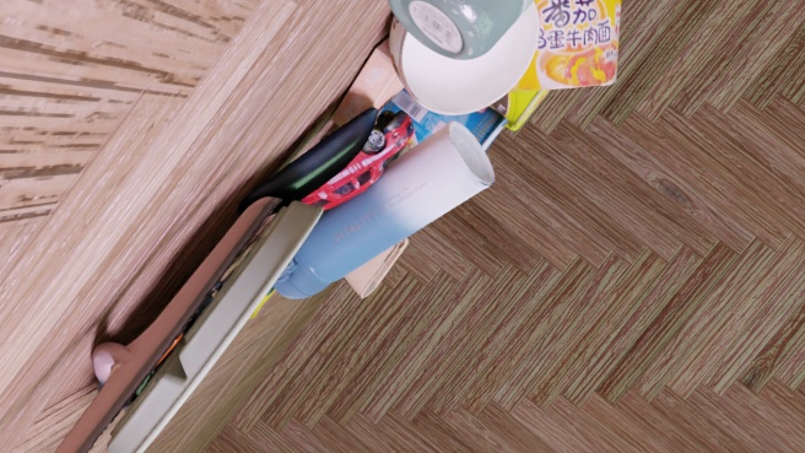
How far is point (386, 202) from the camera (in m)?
0.945
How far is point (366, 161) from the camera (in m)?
0.915
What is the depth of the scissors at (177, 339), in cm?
96.7
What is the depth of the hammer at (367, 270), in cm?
127.3
